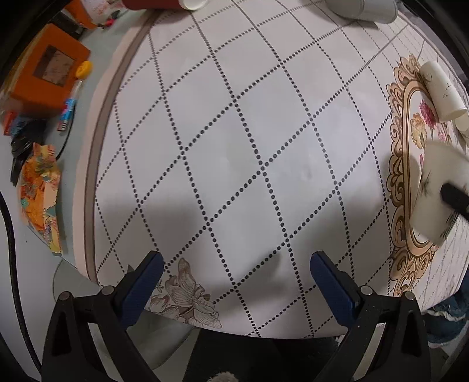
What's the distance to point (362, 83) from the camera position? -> I'd say 0.117 metres.
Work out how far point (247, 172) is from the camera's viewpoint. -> Point (247, 172) sits about 0.130 metres away.
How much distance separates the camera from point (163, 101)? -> Roughly 0.129 metres.
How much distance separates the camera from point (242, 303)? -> Its depth is about 0.139 metres.
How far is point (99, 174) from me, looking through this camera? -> That's 0.137 metres.
